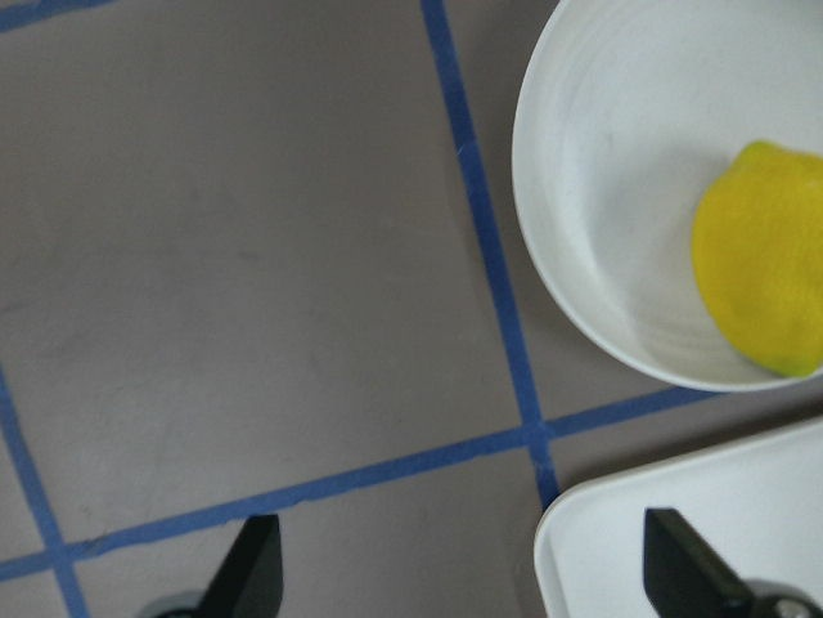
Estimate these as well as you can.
how far left right up down to get on the lemon at pixel x=759, y=219
[inches]

4.7 inches to the right, 3.3 inches up.

How far is it, along the gripper's heading, from the fingertips to the lemon at pixel x=759, y=219, in inches?

3.1 inches.

